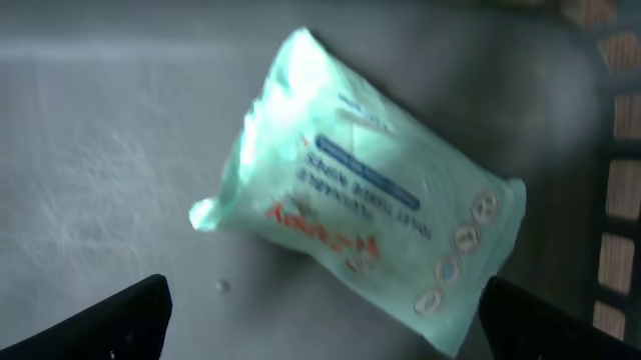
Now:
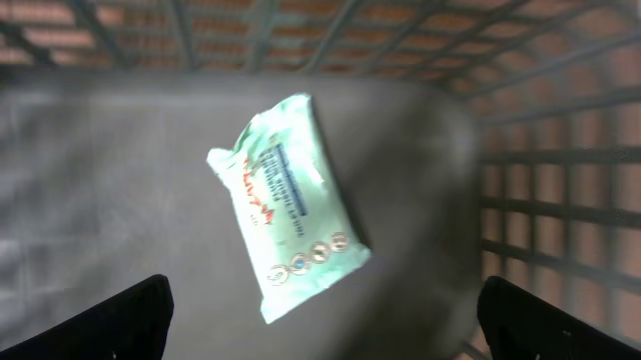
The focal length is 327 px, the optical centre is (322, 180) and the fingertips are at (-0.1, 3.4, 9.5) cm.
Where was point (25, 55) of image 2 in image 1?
out of view
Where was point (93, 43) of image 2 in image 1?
out of view
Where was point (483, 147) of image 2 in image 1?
[608, 127]
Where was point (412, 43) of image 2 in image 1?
out of view
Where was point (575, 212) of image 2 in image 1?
out of view
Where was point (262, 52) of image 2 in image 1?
out of view
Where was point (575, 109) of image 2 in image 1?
out of view
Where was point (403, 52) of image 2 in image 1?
out of view
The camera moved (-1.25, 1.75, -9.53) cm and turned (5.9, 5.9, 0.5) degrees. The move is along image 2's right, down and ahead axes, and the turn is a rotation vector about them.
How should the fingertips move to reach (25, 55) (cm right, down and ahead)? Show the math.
Match in image 1: out of view, so can't triangulate
Depth ≈ 16.4 cm
Right of the camera ≈ -15.1 cm
Down from the camera ≈ -6.4 cm
From the fingertips = (right, down, depth) - fingertips = (-15.1, -6.4, 16.4) - (-0.1, 3.4, 9.5) = (-15.0, -9.8, 6.9) cm
Between the fingers? no
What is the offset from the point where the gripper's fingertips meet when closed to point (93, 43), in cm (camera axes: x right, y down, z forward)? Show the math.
Match in image 1: out of view, so can't triangulate
Depth ≈ 15.7 cm
Right of the camera ≈ -11.2 cm
Down from the camera ≈ -6.7 cm
From the fingertips = (right, down, depth) - fingertips = (-11.2, -6.7, 15.7) - (-0.1, 3.4, 9.5) = (-11.1, -10.1, 6.2) cm
Between the fingers? no
